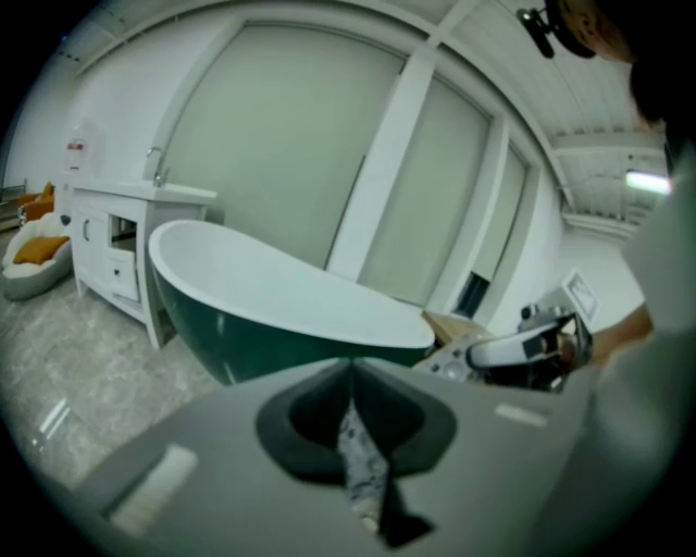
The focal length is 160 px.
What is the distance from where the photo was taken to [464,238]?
1.188m

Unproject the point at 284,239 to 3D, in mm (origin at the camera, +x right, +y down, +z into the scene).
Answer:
(-431, -262, 1041)

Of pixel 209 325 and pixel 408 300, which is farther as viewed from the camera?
pixel 408 300

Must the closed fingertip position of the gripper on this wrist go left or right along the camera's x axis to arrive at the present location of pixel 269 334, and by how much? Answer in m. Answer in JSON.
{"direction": "left", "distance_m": 0.194}

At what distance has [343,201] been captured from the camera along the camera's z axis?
3.356 ft

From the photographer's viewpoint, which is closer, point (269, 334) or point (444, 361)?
point (444, 361)

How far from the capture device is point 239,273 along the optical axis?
0.740 meters

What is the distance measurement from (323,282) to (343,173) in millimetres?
717

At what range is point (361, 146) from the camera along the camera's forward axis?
91.4cm

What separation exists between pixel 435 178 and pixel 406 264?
0.728m

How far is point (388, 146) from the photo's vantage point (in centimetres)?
84.3

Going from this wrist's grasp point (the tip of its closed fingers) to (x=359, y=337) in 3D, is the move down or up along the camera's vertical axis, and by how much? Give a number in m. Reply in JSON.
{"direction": "down", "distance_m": 0.117}

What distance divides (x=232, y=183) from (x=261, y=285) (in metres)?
0.727

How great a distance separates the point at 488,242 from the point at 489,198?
0.536 meters

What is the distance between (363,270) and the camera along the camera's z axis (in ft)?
4.009

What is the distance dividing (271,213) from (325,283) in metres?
0.582

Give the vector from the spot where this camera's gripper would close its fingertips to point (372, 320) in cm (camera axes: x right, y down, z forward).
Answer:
(14.7, 21.9, 93.8)

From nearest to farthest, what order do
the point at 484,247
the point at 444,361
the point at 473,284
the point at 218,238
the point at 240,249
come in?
the point at 444,361 → the point at 218,238 → the point at 240,249 → the point at 484,247 → the point at 473,284

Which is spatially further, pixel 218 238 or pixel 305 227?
pixel 305 227

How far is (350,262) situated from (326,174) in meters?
0.598

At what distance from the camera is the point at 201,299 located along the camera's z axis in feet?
0.894

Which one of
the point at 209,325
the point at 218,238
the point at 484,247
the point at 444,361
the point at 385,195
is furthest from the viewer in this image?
the point at 484,247

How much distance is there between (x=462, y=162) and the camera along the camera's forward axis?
1.054m

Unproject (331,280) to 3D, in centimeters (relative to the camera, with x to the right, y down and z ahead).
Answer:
(-10.7, 0.8, 98.7)

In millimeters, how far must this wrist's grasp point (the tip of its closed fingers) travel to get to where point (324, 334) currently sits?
315

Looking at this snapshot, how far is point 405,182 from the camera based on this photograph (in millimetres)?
1057

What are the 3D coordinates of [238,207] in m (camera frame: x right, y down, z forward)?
(-0.725, -0.473, 0.913)
